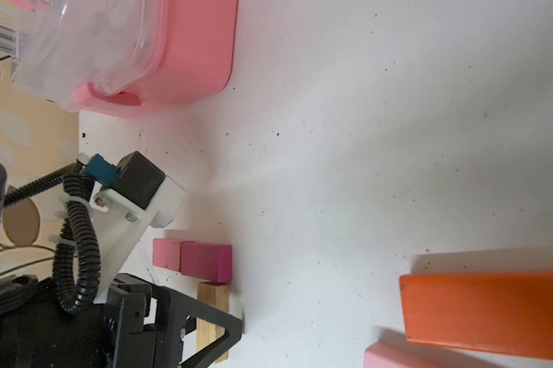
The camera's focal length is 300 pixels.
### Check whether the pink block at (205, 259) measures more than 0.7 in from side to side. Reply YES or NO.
YES

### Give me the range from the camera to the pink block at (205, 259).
Approximately 25.9 cm.

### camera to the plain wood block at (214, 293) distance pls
Looks like 25.0 cm.

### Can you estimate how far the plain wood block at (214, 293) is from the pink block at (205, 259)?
My estimate is 2.8 cm.

